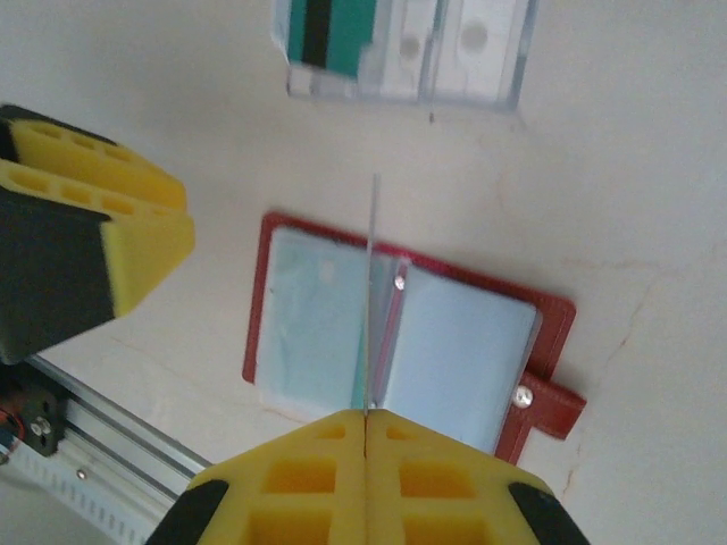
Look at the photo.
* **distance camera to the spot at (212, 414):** 294 millimeters
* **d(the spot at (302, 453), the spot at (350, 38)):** 140 millimeters
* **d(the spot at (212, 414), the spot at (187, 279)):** 93 millimeters
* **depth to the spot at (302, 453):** 72 millimeters
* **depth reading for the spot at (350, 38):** 156 millimeters
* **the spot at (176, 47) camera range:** 234 millimeters
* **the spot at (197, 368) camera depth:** 289 millimeters
